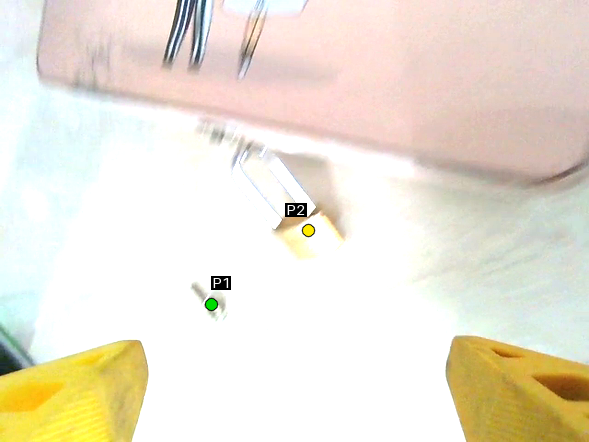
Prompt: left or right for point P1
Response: Left

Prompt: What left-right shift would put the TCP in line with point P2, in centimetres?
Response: Right by 0.8 centimetres

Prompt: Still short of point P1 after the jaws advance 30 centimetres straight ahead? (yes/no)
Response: No

